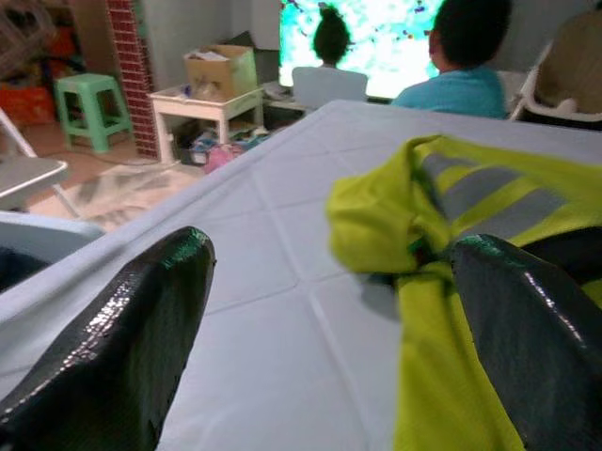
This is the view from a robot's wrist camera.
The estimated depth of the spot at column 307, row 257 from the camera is 271 mm.
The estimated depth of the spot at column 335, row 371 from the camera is 192 mm.
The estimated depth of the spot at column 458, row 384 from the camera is 174 mm.
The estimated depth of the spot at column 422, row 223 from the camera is 233 mm.
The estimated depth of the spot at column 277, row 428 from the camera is 166 mm.
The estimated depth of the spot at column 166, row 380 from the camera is 73 mm.
